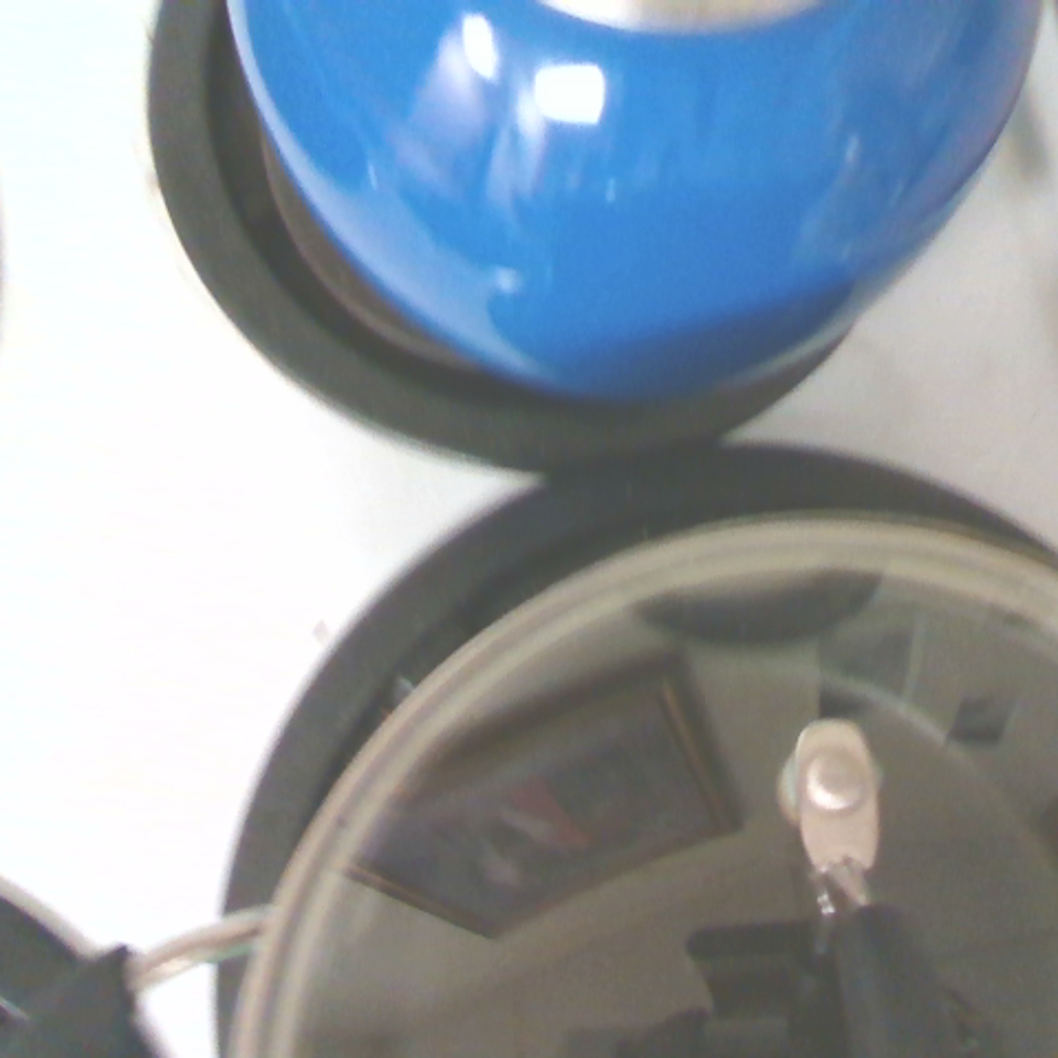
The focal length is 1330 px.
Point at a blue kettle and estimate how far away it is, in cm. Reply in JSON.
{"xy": [624, 199], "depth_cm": 22.3}
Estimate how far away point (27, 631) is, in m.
0.305
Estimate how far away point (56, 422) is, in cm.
31.1
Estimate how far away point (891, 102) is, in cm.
22.2
